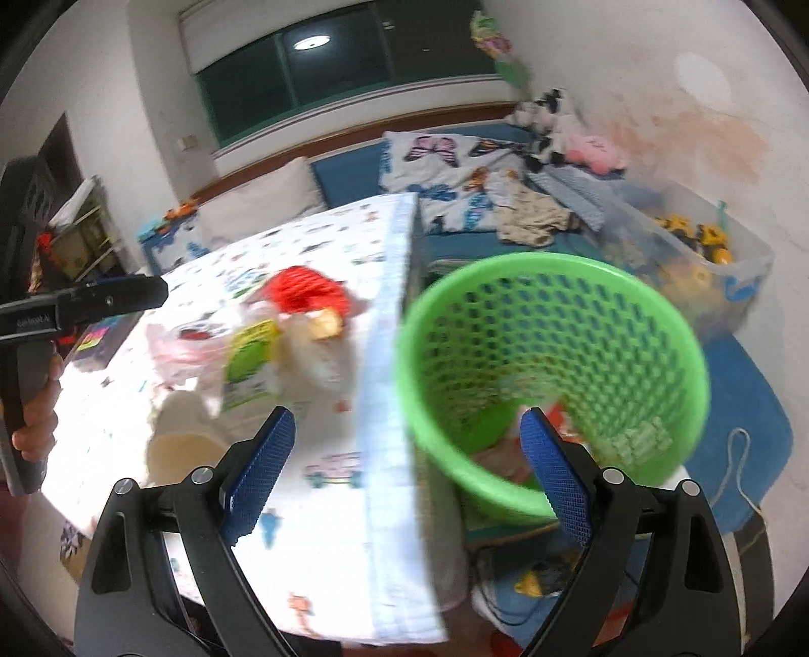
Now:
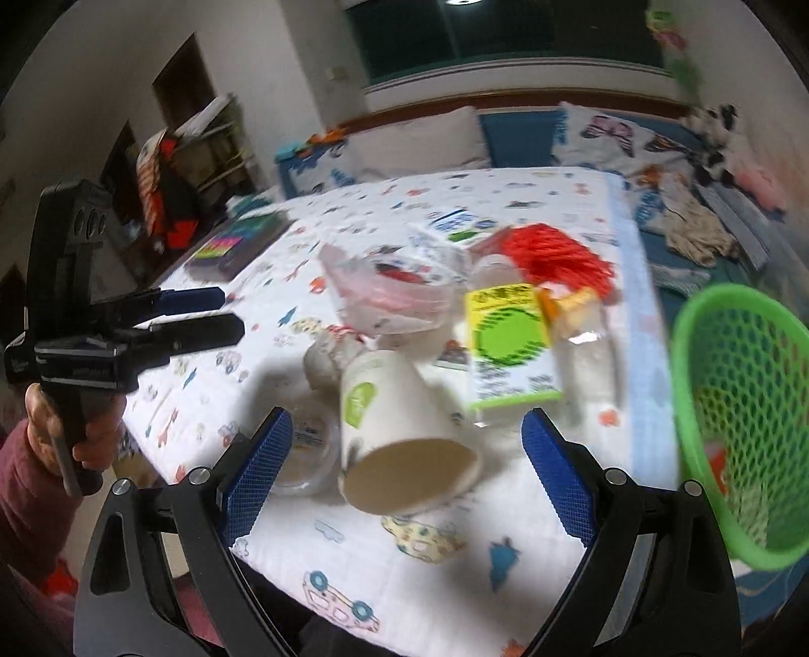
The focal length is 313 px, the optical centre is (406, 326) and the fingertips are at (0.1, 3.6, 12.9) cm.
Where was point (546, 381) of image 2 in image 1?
[258, 387]
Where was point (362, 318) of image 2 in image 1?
[167, 372]
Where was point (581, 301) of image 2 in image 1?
[322, 319]
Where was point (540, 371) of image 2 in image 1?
[257, 381]
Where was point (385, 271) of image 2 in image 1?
[186, 335]
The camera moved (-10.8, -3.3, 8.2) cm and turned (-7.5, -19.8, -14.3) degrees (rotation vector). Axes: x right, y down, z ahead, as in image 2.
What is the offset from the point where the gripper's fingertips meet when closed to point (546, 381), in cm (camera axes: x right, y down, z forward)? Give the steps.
Match in image 1: (258, 387)
Lens distortion: too large to triangulate
Depth ≈ 15.1 cm
Right of the camera ≈ 7.4 cm
Down from the camera ≈ 2.9 cm
From the fingertips = (right, down, depth) - fingertips = (7.4, 2.9, 15.1) - (0.1, 3.6, 12.9) = (7.3, -0.7, 2.2) cm
If I closed now, would that point be between the fingertips? no
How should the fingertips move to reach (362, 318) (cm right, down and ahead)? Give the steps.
Match in image 1: (167, 372)
Lens distortion: too large to triangulate
Depth ≈ 23.3 cm
Right of the camera = (x - centre x) * depth / focal length = (362 - 406) * 23.3 / 313 = -3.3 cm
Down from the camera = (y - centre y) * depth / focal length = (318 - 326) * 23.3 / 313 = -0.6 cm
From the fingertips = (right, down, depth) - fingertips = (-3.3, -0.6, 23.3) - (0.1, 3.6, 12.9) = (-3.4, -4.2, 10.4) cm
If I closed now, would that point be between the fingertips? no
